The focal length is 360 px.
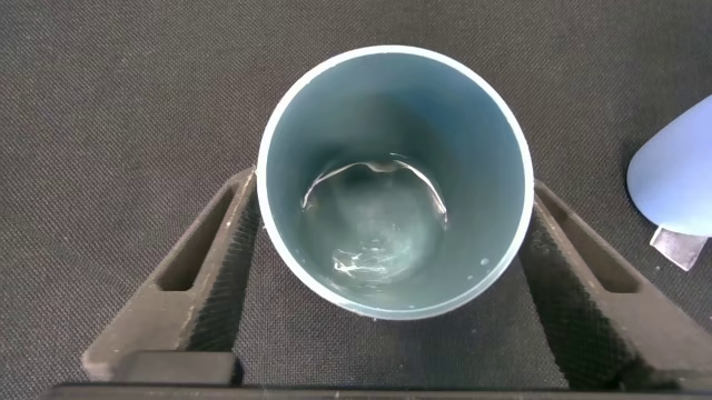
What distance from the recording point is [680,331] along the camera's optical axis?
0.232 feet

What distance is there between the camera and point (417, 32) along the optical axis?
21.5 cm

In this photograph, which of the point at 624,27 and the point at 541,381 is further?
the point at 624,27

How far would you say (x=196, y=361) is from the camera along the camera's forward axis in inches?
2.57

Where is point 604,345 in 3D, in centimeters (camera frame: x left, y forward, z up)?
(-5.4, 7.6, -3.1)

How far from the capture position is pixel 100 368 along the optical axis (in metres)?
0.065

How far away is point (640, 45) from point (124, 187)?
0.312 metres

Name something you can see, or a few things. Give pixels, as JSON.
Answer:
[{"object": "water", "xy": [373, 240]}, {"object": "tumbler", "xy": [333, 122]}]

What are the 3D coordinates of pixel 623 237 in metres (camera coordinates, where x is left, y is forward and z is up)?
(-0.145, 0.188, -0.020)

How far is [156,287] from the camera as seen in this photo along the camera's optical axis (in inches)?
3.16

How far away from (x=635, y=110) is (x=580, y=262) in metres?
0.174

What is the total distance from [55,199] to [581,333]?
0.801 feet

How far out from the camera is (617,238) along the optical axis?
188 millimetres

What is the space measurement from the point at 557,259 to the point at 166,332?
0.093 meters

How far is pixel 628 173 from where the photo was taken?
194mm

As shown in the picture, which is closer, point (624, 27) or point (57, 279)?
point (57, 279)

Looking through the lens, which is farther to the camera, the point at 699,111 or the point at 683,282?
the point at 683,282

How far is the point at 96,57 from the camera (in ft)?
0.699
